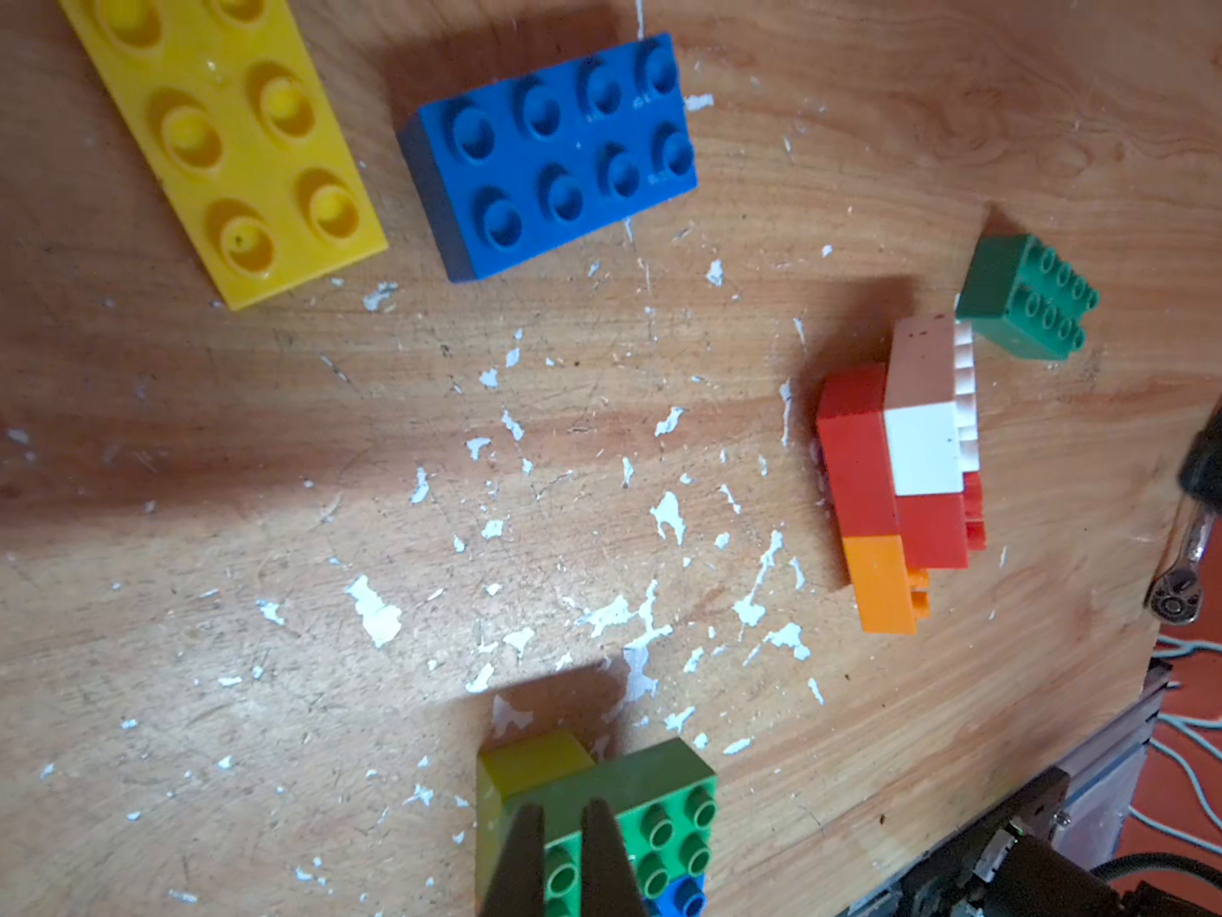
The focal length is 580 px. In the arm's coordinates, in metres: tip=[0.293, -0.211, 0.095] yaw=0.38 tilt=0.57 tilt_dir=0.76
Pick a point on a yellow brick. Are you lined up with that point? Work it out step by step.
Yellow brick: pixel (236, 144)
Spot straight below the gripper: (418, 632)
Gap right in the picture ≈ -0.032 m
Gap up in the picture ≈ 0.104 m
Picture right, in the arm's axes = (cos(yaw), sin(yaw)) = (cos(0.38), sin(0.38)) = (0.929, 0.371)
Picture up, in the arm's axes = (-sin(yaw), cos(yaw)) = (-0.371, 0.929)
Move = gap right × picture right + gap up × picture up = -0.032 × (0.929, 0.371) + 0.104 × (-0.371, 0.929) = (-0.068, 0.085) m
Target = tip + move = (0.293, -0.211) + (-0.068, 0.085) = (0.225, -0.126) m
Length of the move = √((-0.068)² + 0.085²) = 0.109 m
Lined up (within 0.02 m)? 0.109 ≥ 0.02, so no
